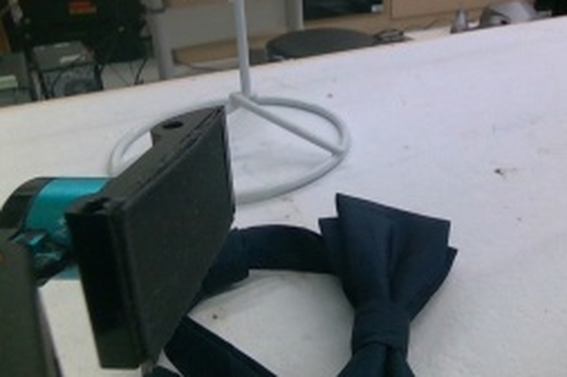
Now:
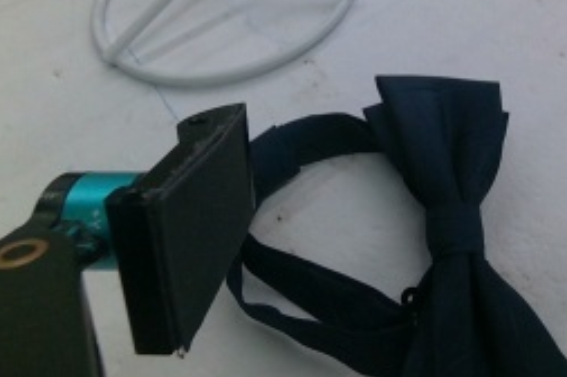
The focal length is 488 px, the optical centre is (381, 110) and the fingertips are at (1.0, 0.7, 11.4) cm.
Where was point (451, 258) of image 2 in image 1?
[369, 348]
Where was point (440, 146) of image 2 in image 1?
[381, 255]
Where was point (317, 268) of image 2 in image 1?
[237, 353]
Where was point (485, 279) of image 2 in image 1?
out of view
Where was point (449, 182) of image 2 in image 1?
[381, 282]
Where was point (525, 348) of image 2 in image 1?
out of view
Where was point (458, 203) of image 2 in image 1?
[386, 300]
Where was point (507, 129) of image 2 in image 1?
[454, 263]
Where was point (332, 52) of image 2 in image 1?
[310, 196]
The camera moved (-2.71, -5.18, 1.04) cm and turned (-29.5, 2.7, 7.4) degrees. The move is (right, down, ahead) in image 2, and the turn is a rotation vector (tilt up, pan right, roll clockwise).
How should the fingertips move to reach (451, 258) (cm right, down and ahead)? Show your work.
Match in image 1: (369, 348)
Lens distortion: small
Corrected for the turn = (369, 348) rotated by (29.5, -2.7, -7.4) degrees = (360, 82)
Parallax in y = 82 - 258 = -176 px
Pixels from centre = 82 - 110 = -28 px
Depth = (focal length * move down - pixels from centre * move ahead) / parallax = (488 * (-5.18) - (-28) * 1.04) / (-176) = (-2527.84 - (-29.12)) / (-176) = -2498.72 / (-176) = 14.2 cm
Right of the camera = (x - centre x) * depth / focal length = (451 - 381) * 14.2 / 488 = 2.0 cm
Down from the camera = (y - centre y) * depth / focal length = (258 - 110) * 14.2 / 488 = 4.3 cm
Offset = (right, down, depth) - fingertips = (2.0, 4.3, 14.2) - (1.0, 0.7, 11.4) = (1.0, 3.6, 2.8) cm
Between the fingers? no
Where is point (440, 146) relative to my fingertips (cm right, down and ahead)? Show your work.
Match in image 1: (381, 255)
Lens distortion: small
Corrected for the turn = (381, 255) rotated by (29.5, -2.7, -7.4) degrees = (360, -1)
Parallax in y = -1 - 146 = -147 px
Pixels from centre = -1 - 110 = -111 px
Depth = (focal length * move down - pixels from centre * move ahead) / parallax = (488 * (-5.18) - (-111) * 1.04) / (-147) = (-2527.84 - (-115.44)) / (-147) = -2412.4 / (-147) = 16.4 cm
Right of the camera = (x - centre x) * depth / focal length = (440 - 381) * 16.4 / 488 = 2.0 cm
Down from the camera = (y - centre y) * depth / focal length = (146 - 110) * 16.4 / 488 = 1.2 cm
Offset = (right, down, depth) - fingertips = (2.0, 1.2, 16.4) - (1.0, 0.7, 11.4) = (1.0, 0.5, 5.0) cm
Between the fingers? no
